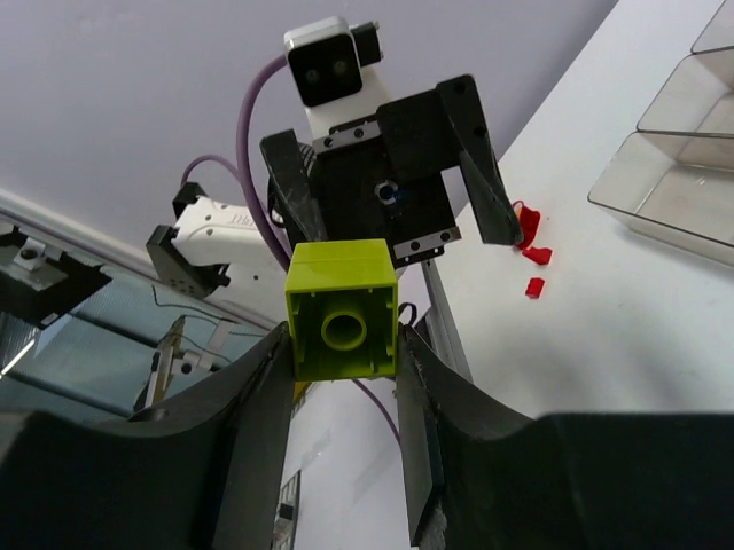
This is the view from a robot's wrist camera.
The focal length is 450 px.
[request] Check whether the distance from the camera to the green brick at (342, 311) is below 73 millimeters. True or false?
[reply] False.
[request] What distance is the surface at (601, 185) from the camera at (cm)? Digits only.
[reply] 44.5
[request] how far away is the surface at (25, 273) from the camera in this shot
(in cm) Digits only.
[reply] 94.9
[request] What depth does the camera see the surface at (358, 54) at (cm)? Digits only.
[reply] 27.9
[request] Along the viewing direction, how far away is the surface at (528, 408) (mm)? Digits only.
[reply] 481
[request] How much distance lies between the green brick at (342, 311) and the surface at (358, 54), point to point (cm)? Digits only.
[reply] 21.2
